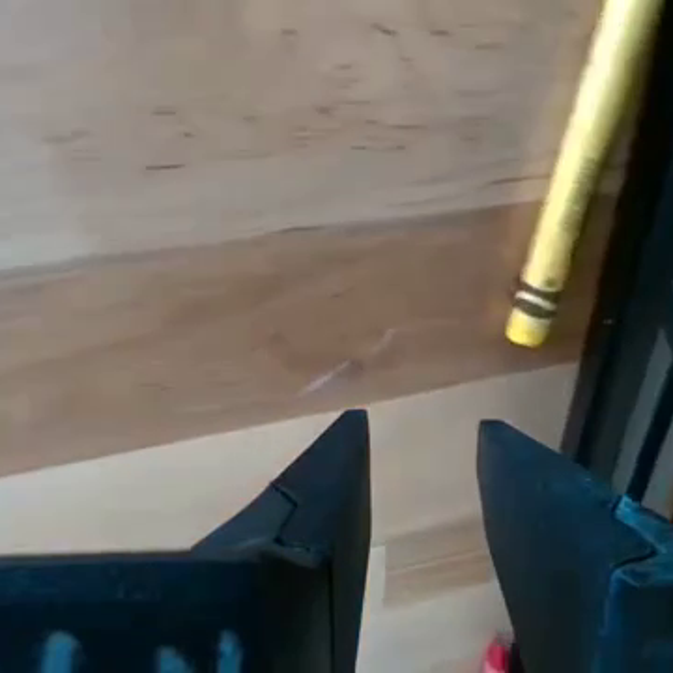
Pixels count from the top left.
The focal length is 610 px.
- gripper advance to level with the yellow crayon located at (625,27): 19 millimetres.
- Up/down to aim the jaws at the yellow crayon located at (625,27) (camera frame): Up.
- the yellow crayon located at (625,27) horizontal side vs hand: Right.
